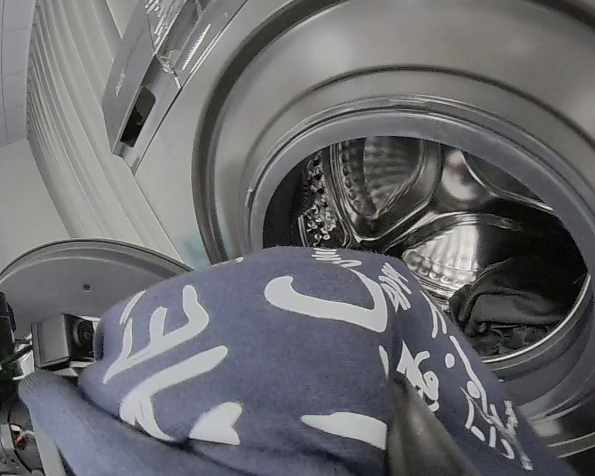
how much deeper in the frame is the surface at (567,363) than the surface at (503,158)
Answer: 0.057 metres
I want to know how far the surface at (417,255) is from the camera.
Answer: 0.546 metres
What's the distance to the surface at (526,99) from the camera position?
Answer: 0.114 metres
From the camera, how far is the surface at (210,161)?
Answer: 0.289 metres
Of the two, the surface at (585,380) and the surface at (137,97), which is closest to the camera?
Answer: the surface at (585,380)
